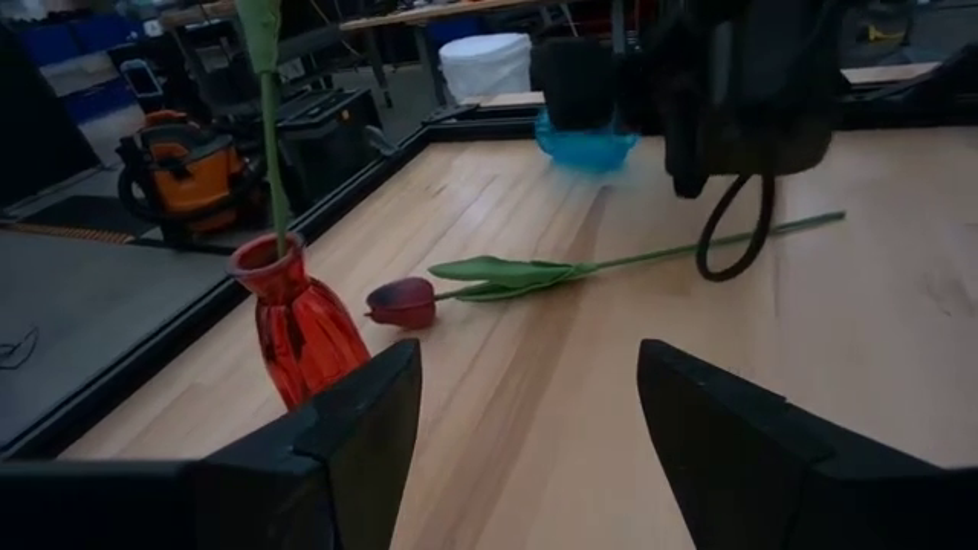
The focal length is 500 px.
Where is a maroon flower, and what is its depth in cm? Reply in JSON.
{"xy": [407, 300], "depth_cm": 32.0}
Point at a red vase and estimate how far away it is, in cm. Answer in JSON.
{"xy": [298, 330], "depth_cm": 24.1}
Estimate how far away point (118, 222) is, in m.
2.829
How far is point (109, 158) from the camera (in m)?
3.667
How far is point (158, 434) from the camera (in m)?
0.301
